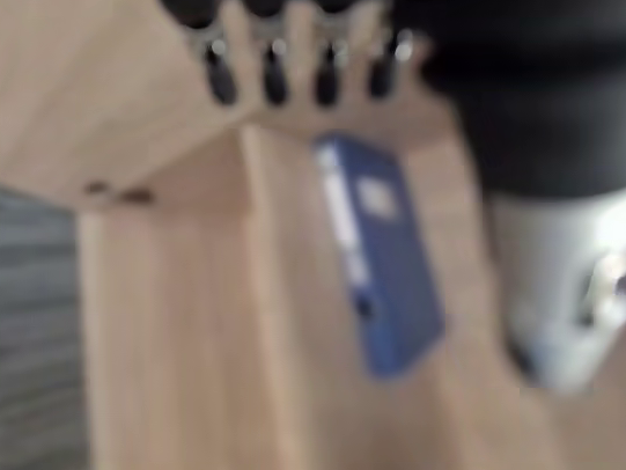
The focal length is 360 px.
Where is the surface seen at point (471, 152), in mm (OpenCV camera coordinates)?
(36, -19, 83)

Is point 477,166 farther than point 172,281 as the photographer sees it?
No

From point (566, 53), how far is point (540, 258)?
4.9cm

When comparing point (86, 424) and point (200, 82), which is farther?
point (86, 424)

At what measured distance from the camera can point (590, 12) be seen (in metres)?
0.066

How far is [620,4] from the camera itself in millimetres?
64

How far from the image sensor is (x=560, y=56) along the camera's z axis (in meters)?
0.072

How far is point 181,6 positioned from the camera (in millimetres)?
82

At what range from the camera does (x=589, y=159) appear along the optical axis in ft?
0.273

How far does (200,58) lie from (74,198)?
1.626 ft

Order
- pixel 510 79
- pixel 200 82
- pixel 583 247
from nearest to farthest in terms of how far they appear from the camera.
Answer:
pixel 510 79
pixel 583 247
pixel 200 82

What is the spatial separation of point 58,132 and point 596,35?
1.473 feet

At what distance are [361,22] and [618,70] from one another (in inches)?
2.43

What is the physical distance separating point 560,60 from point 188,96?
32.3cm

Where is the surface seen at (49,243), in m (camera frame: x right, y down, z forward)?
(-0.378, 0.013, 0.509)

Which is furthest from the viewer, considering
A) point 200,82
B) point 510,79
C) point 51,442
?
point 51,442

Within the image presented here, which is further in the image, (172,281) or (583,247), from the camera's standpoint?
(172,281)

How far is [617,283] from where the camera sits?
98mm

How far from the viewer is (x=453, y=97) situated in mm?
74

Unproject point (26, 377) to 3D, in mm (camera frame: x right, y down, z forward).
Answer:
(-359, 179, 440)

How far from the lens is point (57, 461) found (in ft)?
1.520

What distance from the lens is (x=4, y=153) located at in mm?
405

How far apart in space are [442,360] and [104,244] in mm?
494
